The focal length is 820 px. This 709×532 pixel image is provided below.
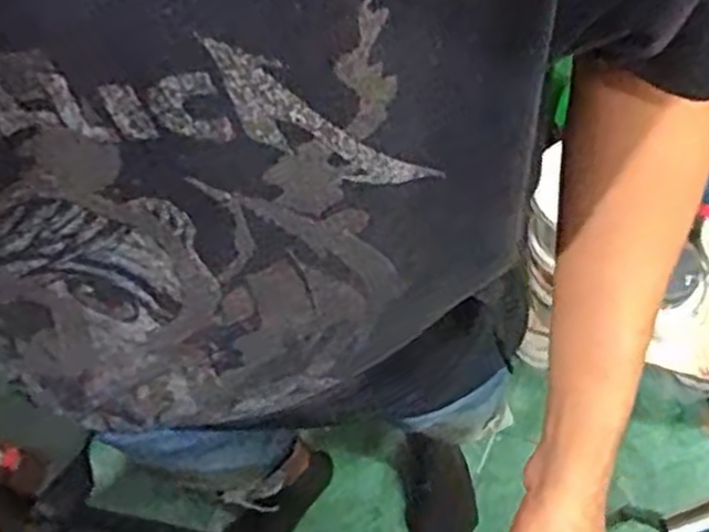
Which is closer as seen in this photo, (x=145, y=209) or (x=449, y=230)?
(x=145, y=209)

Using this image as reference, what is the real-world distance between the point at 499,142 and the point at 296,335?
5.24 inches

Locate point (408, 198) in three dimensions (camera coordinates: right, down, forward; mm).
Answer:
(20, -22, 277)

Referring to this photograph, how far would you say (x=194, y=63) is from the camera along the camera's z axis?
215mm

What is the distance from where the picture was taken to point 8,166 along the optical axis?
0.840 ft

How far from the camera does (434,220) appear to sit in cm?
29.9

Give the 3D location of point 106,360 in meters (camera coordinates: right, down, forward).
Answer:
(-0.097, 0.040, 0.364)

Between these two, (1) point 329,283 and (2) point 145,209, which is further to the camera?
(1) point 329,283

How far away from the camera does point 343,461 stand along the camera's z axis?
145.3cm

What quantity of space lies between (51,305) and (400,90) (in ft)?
0.60

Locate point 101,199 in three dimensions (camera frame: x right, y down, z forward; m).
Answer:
(-0.072, -0.019, 0.268)

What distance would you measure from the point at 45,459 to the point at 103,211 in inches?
16.29

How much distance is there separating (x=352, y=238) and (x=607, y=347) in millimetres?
206

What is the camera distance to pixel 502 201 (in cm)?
30.5

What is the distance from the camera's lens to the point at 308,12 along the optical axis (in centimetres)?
20.6

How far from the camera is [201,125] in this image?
0.23m

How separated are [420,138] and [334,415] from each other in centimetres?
40.8

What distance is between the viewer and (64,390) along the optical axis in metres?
0.41

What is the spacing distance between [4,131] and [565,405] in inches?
12.49

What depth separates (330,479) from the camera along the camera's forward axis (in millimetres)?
1429
